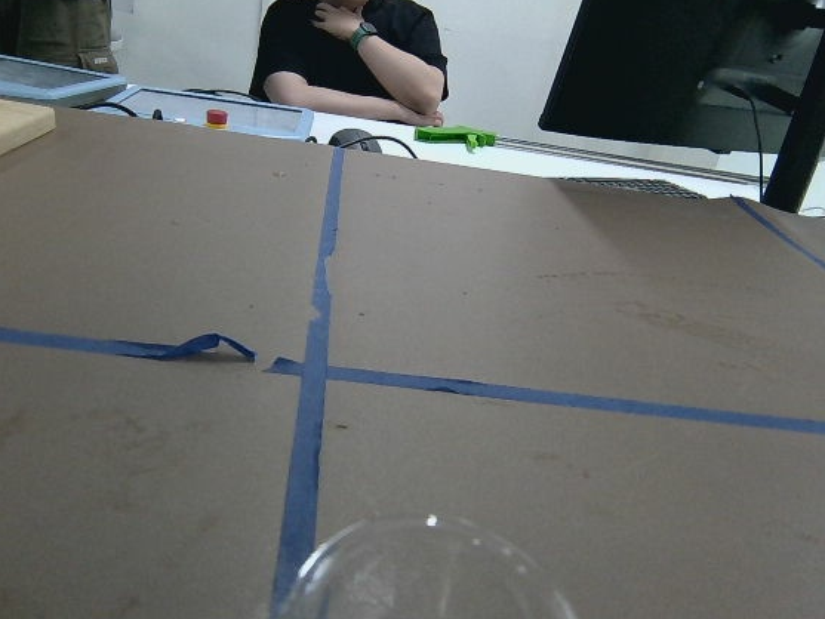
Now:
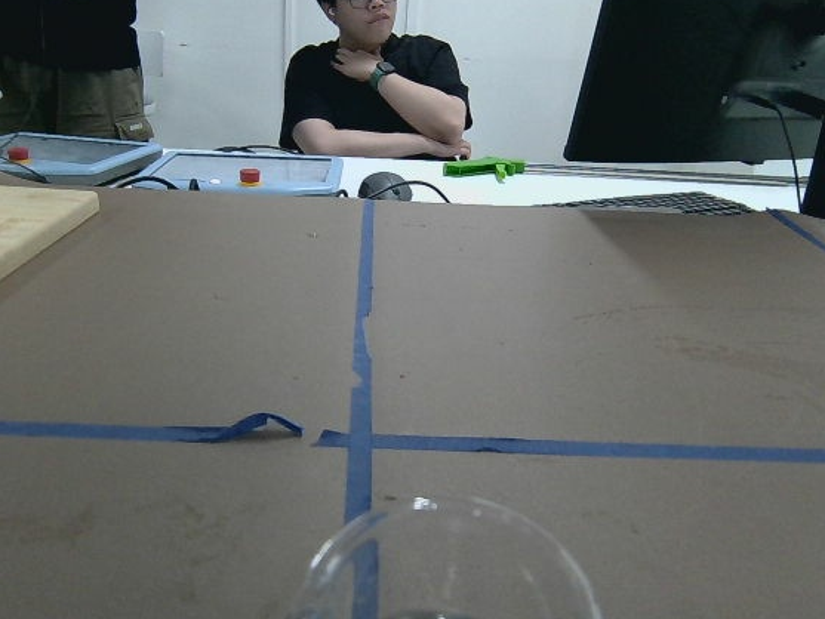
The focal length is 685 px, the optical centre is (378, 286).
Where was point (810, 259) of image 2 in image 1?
[769, 246]
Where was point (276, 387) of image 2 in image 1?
[230, 313]
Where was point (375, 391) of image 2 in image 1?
[333, 326]
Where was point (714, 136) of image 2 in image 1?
[687, 121]
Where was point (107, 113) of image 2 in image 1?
[71, 42]
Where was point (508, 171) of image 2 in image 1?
[479, 142]
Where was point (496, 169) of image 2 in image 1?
[468, 139]
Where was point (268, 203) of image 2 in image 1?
[235, 140]
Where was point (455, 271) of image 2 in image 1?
[422, 222]
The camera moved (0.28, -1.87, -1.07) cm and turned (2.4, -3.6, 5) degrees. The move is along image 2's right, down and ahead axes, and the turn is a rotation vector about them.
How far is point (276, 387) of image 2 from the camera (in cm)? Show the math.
Same point in image 1: (230, 313)
Lens distortion: small
With the camera's turn undone = (230, 313) rotated by (-2.4, 3.6, -5) degrees = (278, 352)
Parallax in y = 352 - 387 = -35 px
Pixels from centre = 352 - 286 = 66 px
Depth = (focal length × move down - pixels from centre × move ahead) / parallax = (685 × (-1.87) - 66 × (-1.07)) / (-35) = (-1280.95 - (-70.62)) / (-35) = -1210.33 / (-35) = 34.6 cm
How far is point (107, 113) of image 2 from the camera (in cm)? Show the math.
Same point in image 1: (71, 42)
Lens distortion: small
With the camera's turn undone = (71, 42) rotated by (-2.4, 3.6, -5) degrees = (107, 104)
Parallax in y = 104 - 113 = -9 px, too small to triangulate
Estimated depth ≈ 159.3 cm
